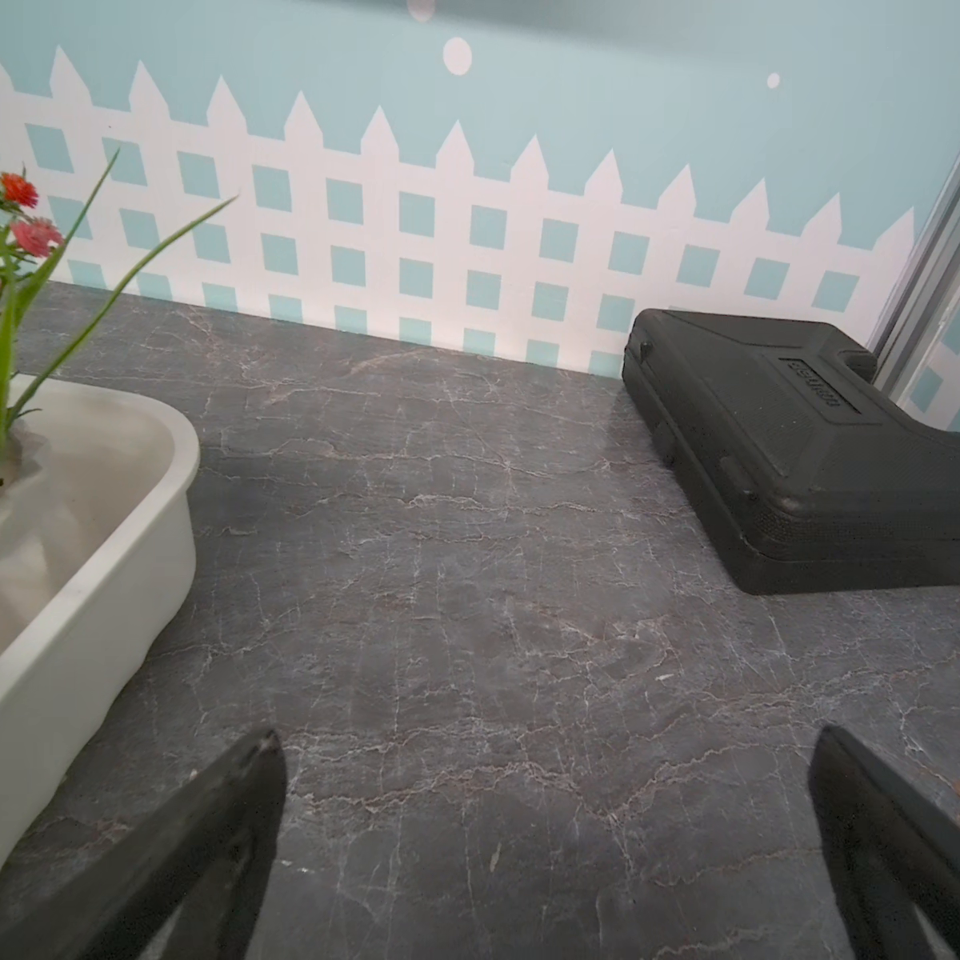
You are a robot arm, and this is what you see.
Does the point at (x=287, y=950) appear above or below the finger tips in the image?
below
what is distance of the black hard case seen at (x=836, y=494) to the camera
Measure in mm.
262 millimeters
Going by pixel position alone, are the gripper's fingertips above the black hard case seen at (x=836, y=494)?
no
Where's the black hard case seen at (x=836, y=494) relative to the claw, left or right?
right
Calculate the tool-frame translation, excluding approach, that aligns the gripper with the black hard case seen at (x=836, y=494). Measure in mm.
right by 138 millimeters and down by 40 millimeters
